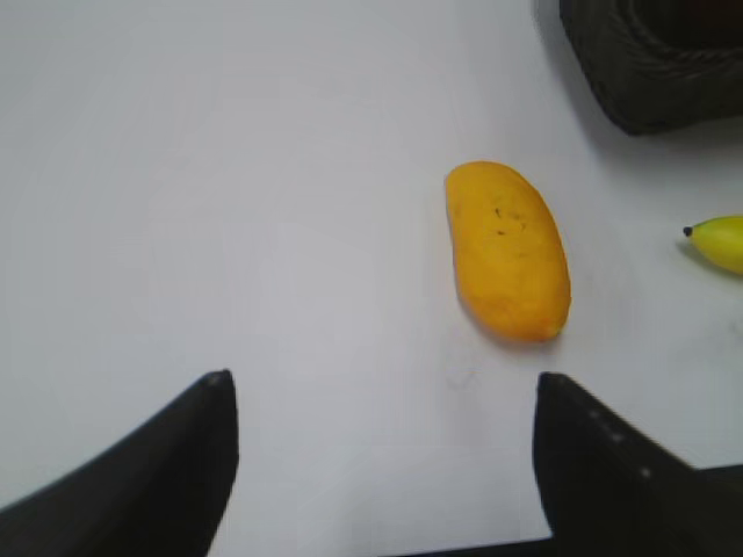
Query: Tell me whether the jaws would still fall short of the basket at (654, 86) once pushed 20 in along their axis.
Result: No
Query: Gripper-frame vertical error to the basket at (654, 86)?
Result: For the arm to point straight at the basket at (654, 86), its up/down shift in the end effector's frame is 4.9 cm up.
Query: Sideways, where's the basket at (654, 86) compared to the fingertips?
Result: Looks like 17.7 cm to the right.
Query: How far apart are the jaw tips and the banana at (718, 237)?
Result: That's about 33.7 cm.
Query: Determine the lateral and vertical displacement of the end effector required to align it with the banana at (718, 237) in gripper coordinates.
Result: It's 21.8 cm to the right and 4.2 cm down.
